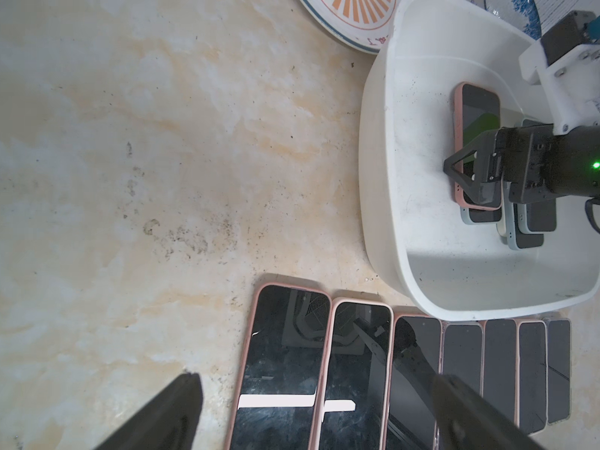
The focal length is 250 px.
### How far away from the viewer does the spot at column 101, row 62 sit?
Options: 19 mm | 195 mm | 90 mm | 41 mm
195 mm

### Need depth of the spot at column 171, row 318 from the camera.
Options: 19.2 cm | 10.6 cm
19.2 cm

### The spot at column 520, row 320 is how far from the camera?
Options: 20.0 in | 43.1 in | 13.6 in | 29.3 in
13.6 in

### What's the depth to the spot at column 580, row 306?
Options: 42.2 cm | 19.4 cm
42.2 cm

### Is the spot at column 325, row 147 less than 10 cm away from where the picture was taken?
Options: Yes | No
No

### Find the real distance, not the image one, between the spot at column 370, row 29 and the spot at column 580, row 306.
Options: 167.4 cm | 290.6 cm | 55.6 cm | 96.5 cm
55.6 cm

